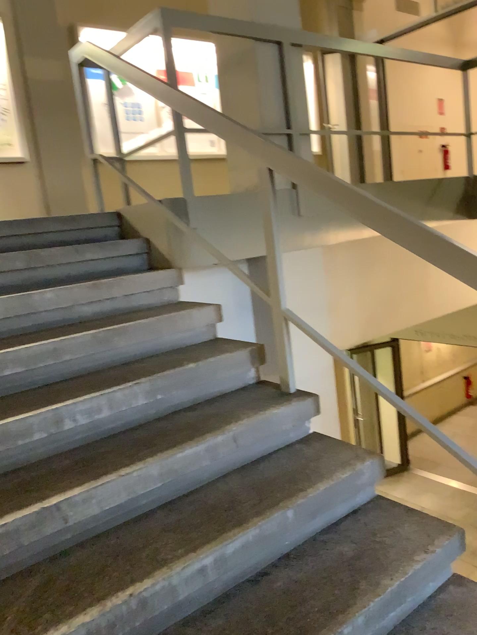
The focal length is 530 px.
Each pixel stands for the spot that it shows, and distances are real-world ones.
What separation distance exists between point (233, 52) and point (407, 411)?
2.29 meters

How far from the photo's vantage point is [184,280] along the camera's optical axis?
3.04m

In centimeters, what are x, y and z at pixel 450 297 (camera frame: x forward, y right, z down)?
(457, 184, -11)

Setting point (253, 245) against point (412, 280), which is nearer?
point (253, 245)

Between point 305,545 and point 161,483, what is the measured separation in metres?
0.48

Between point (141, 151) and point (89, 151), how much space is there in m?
0.32

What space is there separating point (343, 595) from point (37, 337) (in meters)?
1.44

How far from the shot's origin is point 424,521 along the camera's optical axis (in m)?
1.68

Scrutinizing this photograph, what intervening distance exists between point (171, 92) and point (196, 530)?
1.85 metres

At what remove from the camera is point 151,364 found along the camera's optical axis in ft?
6.84

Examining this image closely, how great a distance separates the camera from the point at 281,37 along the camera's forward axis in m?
2.99

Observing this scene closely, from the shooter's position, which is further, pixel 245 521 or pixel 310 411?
pixel 310 411

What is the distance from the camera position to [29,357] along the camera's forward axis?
1917 mm

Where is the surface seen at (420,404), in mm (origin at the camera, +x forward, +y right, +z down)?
(4145, 1432, 737)

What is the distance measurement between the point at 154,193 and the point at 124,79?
801mm

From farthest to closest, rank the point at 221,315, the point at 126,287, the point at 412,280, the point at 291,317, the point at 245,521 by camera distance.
the point at 412,280
the point at 221,315
the point at 126,287
the point at 291,317
the point at 245,521

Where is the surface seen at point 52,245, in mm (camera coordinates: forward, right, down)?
(2699, -946, -332)

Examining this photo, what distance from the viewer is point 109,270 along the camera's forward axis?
2.66m

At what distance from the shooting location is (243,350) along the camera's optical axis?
2.19 m

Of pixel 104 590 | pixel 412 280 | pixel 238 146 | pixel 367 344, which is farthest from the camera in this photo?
pixel 412 280

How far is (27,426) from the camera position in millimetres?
1645

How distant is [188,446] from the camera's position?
1.67 metres

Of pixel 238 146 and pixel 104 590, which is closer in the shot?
pixel 104 590
